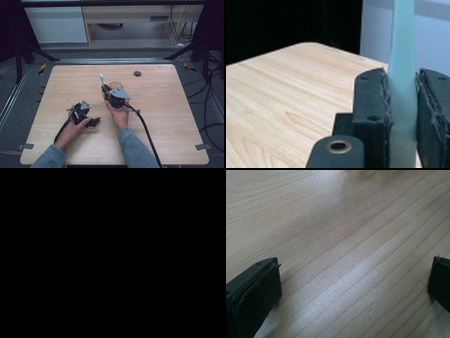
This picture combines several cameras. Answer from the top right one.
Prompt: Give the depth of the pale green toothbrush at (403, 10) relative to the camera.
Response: 99 mm

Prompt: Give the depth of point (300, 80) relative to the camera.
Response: 418 mm

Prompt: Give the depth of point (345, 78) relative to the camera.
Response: 420 mm

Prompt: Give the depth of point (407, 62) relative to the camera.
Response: 101 mm

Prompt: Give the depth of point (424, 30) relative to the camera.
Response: 1472 mm

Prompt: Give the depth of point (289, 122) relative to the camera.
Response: 327 mm

